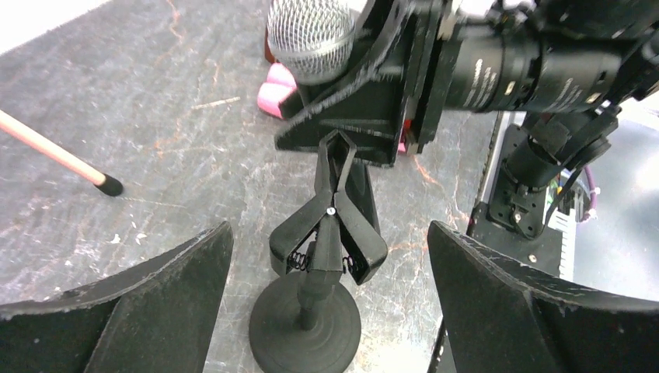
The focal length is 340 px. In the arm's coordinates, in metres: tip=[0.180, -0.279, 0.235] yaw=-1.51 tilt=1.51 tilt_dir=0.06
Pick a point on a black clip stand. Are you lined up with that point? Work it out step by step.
Black clip stand: pixel (305, 322)
Where the gripper would land if lowered vertically: (330, 229)
Offset right in the image ≈ -0.004 m
Offset up in the image ≈ 0.008 m (measured in the arm's xy plane; from this camera angle, the point appears below the landing spot)
Image right, in the arm's axes = (cos(yaw), sin(yaw)) = (cos(-1.51), sin(-1.51)) = (0.061, -0.998)
Image up, in the arm's axes = (-sin(yaw), cos(yaw)) = (0.998, 0.061)
Move = offset right * image right + offset up * image up = -0.004 * (0.061, -0.998) + 0.008 * (0.998, 0.061) = (0.008, 0.004) m
New position = tip + move = (0.180, -0.279) + (0.008, 0.004) = (0.188, -0.275) m
Distance to move = sqrt(0.008^2 + 0.004^2) = 0.009 m
Lined up (within 0.02 m)? 0.009 < 0.02, so yes
